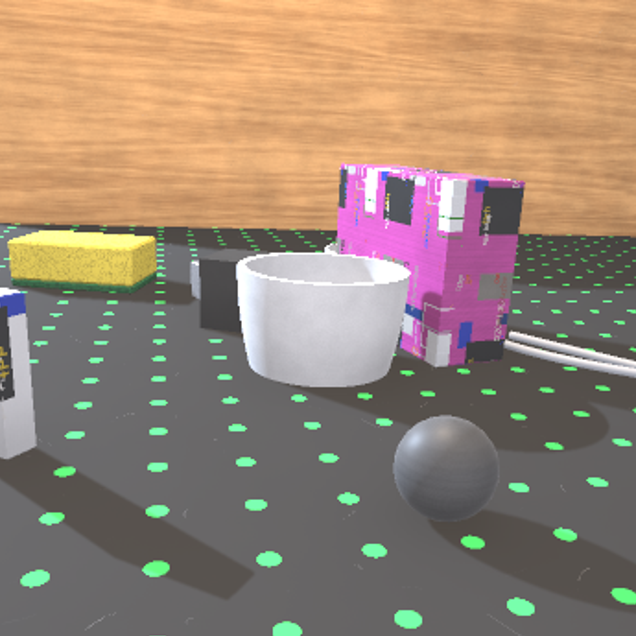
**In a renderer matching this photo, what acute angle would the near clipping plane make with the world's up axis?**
about 15 deg

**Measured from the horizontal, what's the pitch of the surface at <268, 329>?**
about 82 deg

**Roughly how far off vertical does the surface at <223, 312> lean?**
about 0 deg

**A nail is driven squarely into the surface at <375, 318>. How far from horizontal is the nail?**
about 5 deg

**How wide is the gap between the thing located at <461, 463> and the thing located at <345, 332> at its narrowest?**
about 12cm

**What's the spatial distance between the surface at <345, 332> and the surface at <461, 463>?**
about 16cm

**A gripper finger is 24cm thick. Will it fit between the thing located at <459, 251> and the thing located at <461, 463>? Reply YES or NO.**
NO

